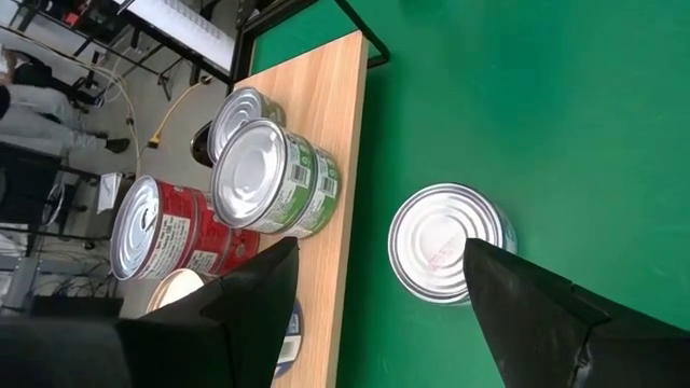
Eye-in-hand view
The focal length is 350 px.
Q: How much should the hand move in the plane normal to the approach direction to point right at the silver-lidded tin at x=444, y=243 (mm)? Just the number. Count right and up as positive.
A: [+55, -55]
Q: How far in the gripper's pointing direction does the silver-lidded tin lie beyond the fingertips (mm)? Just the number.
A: 116
